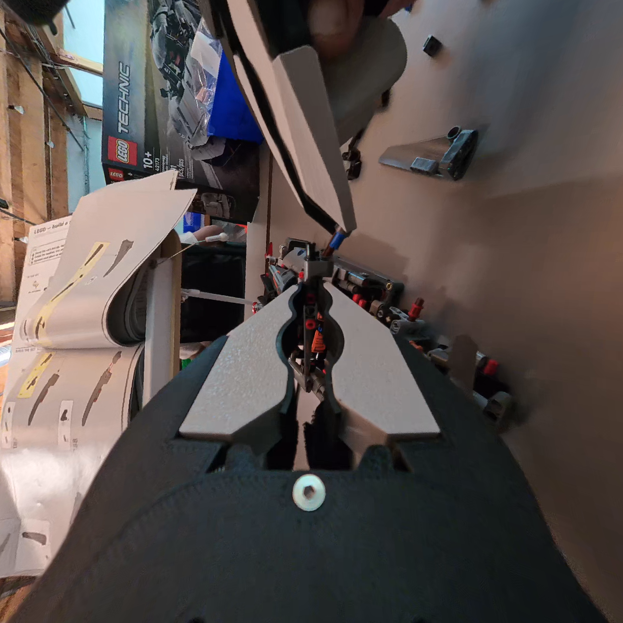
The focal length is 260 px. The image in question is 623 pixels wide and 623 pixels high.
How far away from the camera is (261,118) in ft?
0.446

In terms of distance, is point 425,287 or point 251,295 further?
point 251,295

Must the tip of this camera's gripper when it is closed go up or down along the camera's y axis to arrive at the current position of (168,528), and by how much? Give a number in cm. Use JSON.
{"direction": "down", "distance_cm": 5.3}

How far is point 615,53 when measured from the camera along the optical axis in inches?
4.09

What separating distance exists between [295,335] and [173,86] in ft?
1.970

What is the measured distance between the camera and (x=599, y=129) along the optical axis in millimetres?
107

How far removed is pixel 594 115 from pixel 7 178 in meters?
6.100

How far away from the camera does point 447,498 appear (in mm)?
48

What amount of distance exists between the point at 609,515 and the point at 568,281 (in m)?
0.094

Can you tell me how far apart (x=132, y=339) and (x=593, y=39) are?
397 millimetres

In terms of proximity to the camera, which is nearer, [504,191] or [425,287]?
[504,191]

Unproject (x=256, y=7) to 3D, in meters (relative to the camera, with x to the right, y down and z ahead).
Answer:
(-0.016, -0.091, 0.078)

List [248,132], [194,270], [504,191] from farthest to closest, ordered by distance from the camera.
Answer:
1. [194,270]
2. [248,132]
3. [504,191]

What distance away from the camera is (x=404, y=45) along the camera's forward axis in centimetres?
10.3

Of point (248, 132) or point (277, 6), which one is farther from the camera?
point (248, 132)

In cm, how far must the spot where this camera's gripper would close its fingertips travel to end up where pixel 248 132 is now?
48.4

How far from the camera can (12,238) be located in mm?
4036

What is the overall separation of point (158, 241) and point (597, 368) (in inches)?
14.33

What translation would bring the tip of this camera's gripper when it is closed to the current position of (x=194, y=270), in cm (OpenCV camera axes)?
(-51.9, -16.5, 100.5)

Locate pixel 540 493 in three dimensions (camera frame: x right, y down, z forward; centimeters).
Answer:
(10.7, 8.5, 12.3)

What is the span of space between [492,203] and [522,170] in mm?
18

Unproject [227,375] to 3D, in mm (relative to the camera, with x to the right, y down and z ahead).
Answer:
(-25, 19, 79)

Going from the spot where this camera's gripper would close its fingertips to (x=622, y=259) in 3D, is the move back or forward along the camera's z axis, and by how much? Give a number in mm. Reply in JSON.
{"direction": "back", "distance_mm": 50}

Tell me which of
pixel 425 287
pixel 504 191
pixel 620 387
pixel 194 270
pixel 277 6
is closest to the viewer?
pixel 277 6

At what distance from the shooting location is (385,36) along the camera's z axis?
0.101 meters

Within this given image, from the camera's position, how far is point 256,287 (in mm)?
553

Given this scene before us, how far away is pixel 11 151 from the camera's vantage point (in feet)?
13.543
